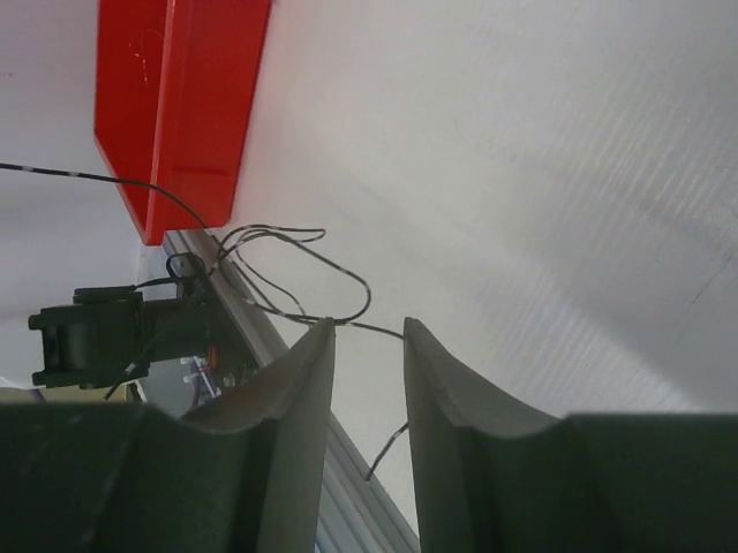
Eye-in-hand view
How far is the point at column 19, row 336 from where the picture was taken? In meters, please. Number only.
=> 0.671
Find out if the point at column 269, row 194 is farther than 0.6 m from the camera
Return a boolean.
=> False
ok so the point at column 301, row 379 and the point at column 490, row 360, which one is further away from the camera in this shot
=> point at column 490, row 360
